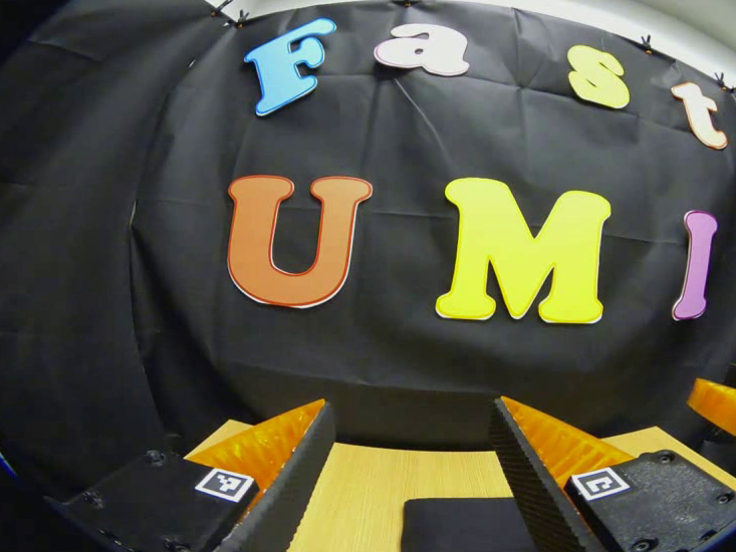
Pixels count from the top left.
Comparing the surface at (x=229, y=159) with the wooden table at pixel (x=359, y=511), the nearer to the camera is the wooden table at pixel (x=359, y=511).
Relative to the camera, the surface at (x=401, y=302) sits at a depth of 517 mm.
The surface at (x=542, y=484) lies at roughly 57 mm from the camera.
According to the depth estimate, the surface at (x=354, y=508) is 423 mm from the camera.
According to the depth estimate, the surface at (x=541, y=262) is 472 mm from the camera.
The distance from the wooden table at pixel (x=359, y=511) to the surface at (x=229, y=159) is 805 mm.
